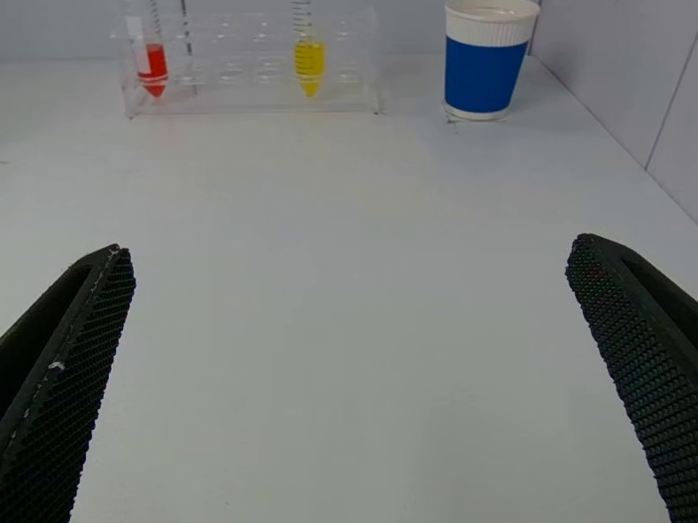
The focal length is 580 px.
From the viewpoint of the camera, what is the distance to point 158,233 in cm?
37.8

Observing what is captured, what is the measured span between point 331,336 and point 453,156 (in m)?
0.233

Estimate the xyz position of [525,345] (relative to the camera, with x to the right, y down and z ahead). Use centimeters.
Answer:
(9.1, 4.4, 30.5)

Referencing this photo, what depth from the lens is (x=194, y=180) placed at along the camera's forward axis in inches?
17.20

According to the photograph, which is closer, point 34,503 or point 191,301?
point 34,503

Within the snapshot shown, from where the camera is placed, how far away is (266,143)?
49.0 cm

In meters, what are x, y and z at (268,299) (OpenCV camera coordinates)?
(-0.047, 0.022, 0.328)

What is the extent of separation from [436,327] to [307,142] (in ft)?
0.792

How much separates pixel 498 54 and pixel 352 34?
13.3 centimetres

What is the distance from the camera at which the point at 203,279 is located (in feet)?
1.120

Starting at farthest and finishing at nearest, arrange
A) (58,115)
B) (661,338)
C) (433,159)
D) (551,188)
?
(58,115), (433,159), (551,188), (661,338)

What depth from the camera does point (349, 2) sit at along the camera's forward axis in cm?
65.4

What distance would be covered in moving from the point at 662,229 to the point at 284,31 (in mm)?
450

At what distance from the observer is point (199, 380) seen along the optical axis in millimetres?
278

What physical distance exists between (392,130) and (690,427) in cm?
44.8

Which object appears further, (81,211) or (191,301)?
(81,211)

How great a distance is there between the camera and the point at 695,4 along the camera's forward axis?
0.409m

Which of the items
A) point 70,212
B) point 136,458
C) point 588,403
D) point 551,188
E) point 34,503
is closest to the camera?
point 34,503

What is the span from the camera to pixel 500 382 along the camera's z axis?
284 mm

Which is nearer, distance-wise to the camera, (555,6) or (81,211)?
(81,211)

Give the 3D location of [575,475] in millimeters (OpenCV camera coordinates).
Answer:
(94, 90, 244)

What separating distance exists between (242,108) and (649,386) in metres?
0.501

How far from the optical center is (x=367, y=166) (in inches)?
18.15
